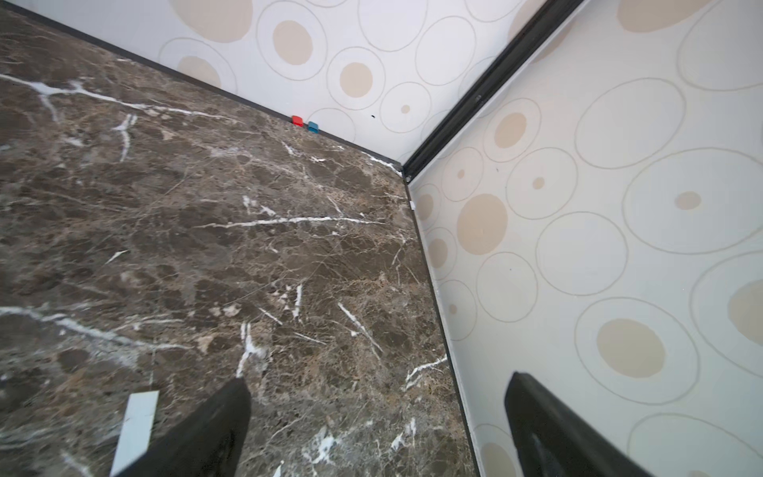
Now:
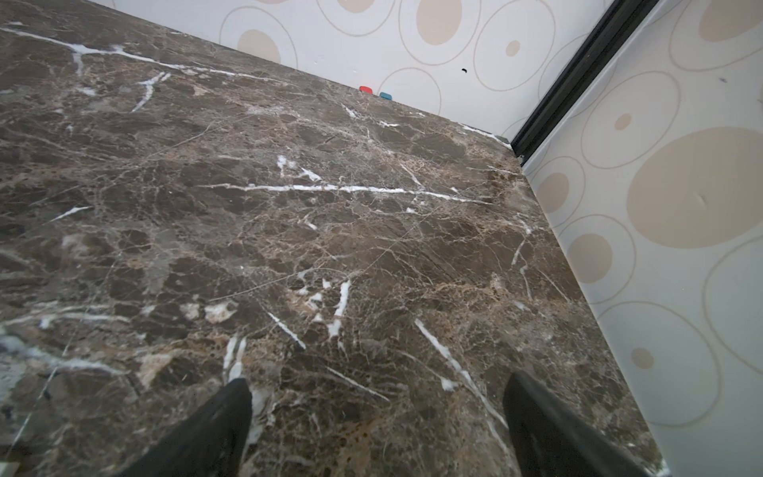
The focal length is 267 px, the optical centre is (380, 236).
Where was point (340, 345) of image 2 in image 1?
[300, 320]
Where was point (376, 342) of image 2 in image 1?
[318, 317]
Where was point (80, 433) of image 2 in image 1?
[180, 376]
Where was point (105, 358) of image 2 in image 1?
[178, 342]
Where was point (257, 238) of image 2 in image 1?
[242, 262]
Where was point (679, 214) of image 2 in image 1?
[474, 236]
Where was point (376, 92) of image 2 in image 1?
[305, 121]
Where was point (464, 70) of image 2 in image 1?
[373, 116]
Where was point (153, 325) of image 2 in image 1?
[197, 321]
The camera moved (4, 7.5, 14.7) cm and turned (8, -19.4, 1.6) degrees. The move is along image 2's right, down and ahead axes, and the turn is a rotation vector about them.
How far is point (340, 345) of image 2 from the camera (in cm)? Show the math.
Same point in image 1: (300, 320)
Lens distortion: small, but non-square pixels can throw off triangulation
Depth ≈ 16.5 cm
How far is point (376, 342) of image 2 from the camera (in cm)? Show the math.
Same point in image 1: (318, 317)
Lens distortion: small
Without the rotation = (318, 317) rotated by (-8, 19.4, -1.6) degrees = (412, 359)
Shift in x = 412 − 376 = 36 px
Pixels from centre = 412 − 380 = 32 px
Depth = (focal length × move right − pixels from centre × move ahead) / shift = (267 × 4 − 32 × 14.7) / 36 = (1068 − 470.4) / 36 = 597.6 / 36 = 16.6 cm
